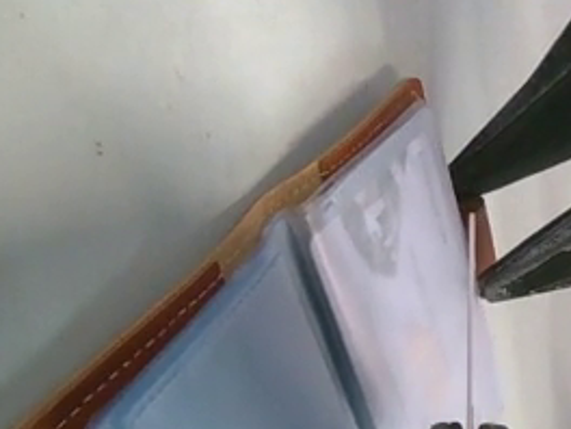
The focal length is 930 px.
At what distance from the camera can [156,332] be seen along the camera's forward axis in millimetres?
160

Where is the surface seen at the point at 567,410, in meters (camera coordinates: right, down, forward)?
(0.117, 0.081, 0.370)

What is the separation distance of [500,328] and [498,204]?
0.140 feet

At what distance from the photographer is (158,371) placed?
0.15 meters

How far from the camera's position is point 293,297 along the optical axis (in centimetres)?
18.4

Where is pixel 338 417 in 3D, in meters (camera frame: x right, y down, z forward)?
(0.011, 0.042, 0.193)

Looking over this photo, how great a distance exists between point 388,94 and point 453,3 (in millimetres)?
67

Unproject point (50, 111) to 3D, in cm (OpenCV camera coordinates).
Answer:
(-3.4, -1.5, 15.1)

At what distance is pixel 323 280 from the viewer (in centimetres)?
19.0

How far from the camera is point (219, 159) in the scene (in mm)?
185

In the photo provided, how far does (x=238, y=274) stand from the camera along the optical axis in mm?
173

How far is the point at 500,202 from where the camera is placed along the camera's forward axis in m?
0.32

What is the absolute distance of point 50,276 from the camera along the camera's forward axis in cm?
14.7

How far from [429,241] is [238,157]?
6.3cm

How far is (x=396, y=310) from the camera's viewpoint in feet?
0.70
